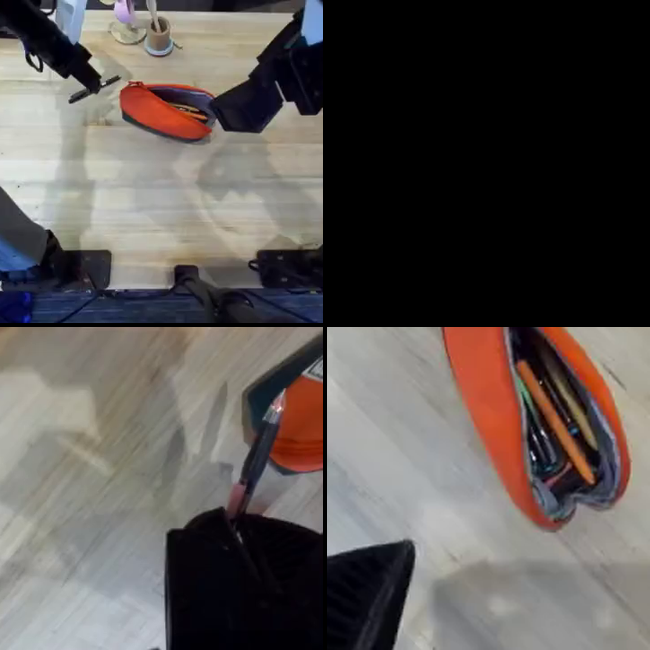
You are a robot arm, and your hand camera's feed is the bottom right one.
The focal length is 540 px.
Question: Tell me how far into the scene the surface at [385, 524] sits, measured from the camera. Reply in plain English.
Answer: It's roughly 460 mm from the lens.

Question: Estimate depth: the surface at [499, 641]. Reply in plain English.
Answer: Depth: 449 mm.

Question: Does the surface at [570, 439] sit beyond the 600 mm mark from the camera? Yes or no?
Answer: no

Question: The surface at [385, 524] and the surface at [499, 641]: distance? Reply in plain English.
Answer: About 138 mm apart.

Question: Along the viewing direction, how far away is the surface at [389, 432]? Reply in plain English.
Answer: Roughly 467 mm.

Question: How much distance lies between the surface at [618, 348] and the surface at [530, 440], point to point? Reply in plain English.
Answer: My estimate is 124 mm.

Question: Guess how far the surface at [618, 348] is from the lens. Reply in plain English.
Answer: 472 mm, roughly.

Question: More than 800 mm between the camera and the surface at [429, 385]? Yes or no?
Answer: no

